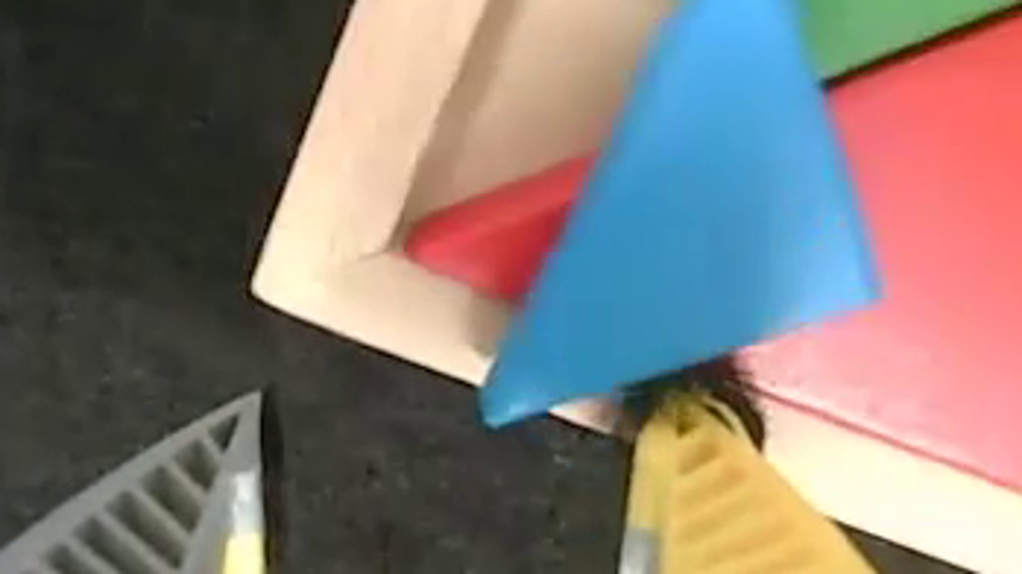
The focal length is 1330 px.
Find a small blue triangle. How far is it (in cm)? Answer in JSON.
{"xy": [701, 180], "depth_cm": 10.3}
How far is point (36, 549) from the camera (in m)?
0.10
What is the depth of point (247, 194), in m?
0.12
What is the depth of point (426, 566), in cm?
13.1
